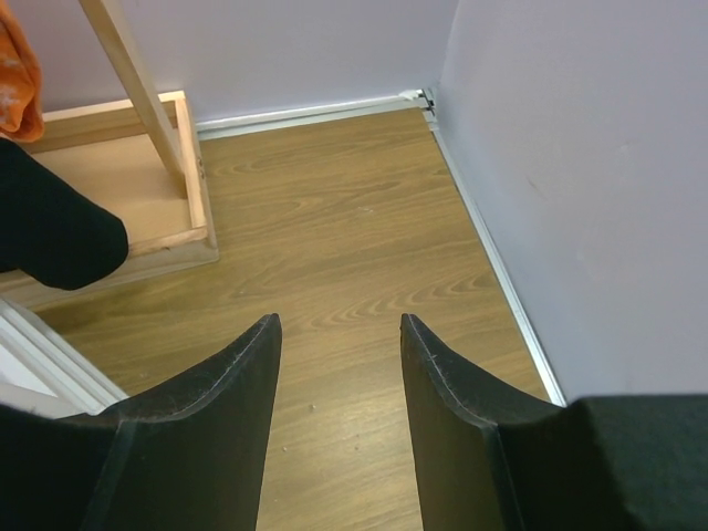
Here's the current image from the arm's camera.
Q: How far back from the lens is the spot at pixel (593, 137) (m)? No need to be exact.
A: Maybe 0.40 m.
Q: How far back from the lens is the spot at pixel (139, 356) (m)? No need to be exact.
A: Maybe 0.46 m.
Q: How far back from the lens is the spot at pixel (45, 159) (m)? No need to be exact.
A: Maybe 0.56 m.
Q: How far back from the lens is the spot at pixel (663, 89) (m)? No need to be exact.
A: Maybe 0.33 m.
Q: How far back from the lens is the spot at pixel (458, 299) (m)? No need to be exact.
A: Maybe 0.51 m.
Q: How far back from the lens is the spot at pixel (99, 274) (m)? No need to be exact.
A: Maybe 0.40 m.
